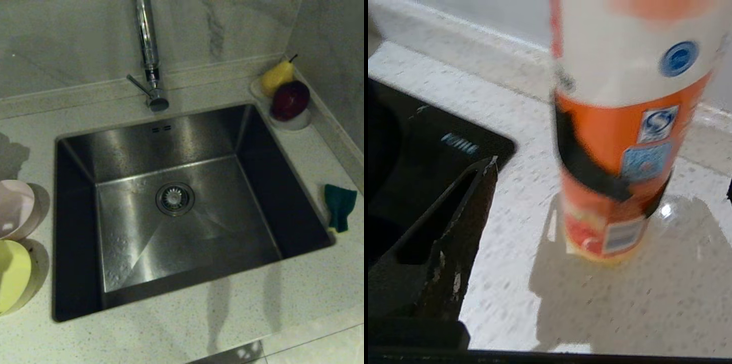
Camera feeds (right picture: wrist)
> please estimate depth for the orange-and-white bottle at (629, 126)
Reply in plain English.
From where the picture was taken, the orange-and-white bottle at (629, 126) is about 102 millimetres away.
> Distance from camera: which is greater, the spot at pixel (586, 122) or the spot at pixel (490, 100)? Reply in plain English.
Of the spot at pixel (586, 122) and the spot at pixel (490, 100), the one sitting further away is the spot at pixel (490, 100).
> Estimate depth: the spot at pixel (400, 208). Reply in plain English.
The spot at pixel (400, 208) sits 223 millimetres from the camera.
> depth check: the spot at pixel (478, 44) beyond the spot at pixel (547, 292)? Write 1 for yes and 0 for no.
1
> dist the orange-and-white bottle at (629, 126) to the spot at pixel (586, 122)? Reply in plain English.
The orange-and-white bottle at (629, 126) and the spot at pixel (586, 122) are 14 millimetres apart.
> the depth at the spot at pixel (613, 45)? Reply in plain English.
Measured from the camera, the spot at pixel (613, 45) is 83 millimetres away.
> What is the depth value of the spot at pixel (529, 102)? Reply in plain English.
The spot at pixel (529, 102) lies at roughly 274 millimetres from the camera.
